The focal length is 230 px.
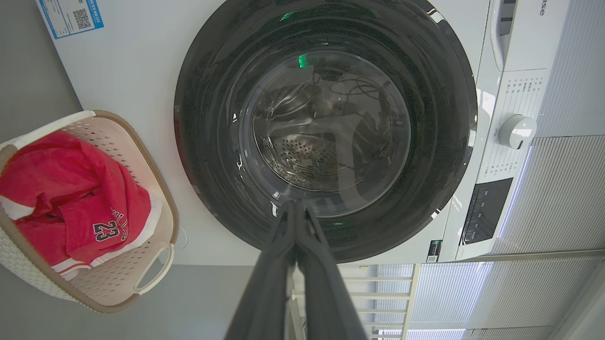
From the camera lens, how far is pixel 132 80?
349 millimetres

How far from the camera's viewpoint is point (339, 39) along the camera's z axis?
299mm

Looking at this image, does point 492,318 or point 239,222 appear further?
point 492,318

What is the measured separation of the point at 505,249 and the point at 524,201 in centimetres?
34.4

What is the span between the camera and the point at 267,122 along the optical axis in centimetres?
39.7

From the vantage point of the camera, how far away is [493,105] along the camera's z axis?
33.4cm

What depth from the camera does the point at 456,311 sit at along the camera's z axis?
152.9 cm

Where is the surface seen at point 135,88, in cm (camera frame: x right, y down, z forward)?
(-26.2, -12.0, 35.2)

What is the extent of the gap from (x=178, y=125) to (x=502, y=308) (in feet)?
7.247

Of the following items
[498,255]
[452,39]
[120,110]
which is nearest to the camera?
[452,39]

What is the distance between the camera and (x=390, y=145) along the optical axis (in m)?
0.383

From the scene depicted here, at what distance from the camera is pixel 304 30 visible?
290mm

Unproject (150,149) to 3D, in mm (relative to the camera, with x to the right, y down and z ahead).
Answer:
(-259, -25, 387)

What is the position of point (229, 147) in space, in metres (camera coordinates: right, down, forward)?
(-0.117, -0.027, 0.369)

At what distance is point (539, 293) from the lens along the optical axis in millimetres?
1439

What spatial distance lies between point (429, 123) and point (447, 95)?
0.153 ft

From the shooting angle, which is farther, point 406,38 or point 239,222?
point 239,222

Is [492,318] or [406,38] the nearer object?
[406,38]

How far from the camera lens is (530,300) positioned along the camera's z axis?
1.462 m

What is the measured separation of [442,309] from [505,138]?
168.9 centimetres

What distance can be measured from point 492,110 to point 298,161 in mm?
317

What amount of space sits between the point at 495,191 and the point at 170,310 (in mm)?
792

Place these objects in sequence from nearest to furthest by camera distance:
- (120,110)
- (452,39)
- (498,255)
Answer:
(452,39) < (120,110) < (498,255)
